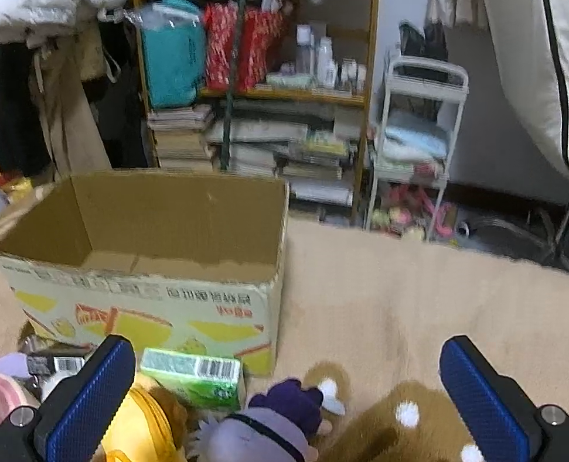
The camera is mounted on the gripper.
Between the open cardboard box at (x=149, y=279) and the green carton at (x=196, y=373), what's the distance (cm)? No need to be exact. 7 cm.
Range to the folded mattress at (x=554, y=10) (cm)? No need to be exact. 41 cm.
The white cart at (x=419, y=139) — depth (cm)? No need to be exact. 87 cm.
Tell me how far into the scene the yellow plush at (x=149, y=437) sits, measured from the camera. Use cm. No need to be exact. 19 cm.
Can you tell how far the green carton at (x=196, y=373) is from the camera (cm)? No need to be exact. 24 cm.
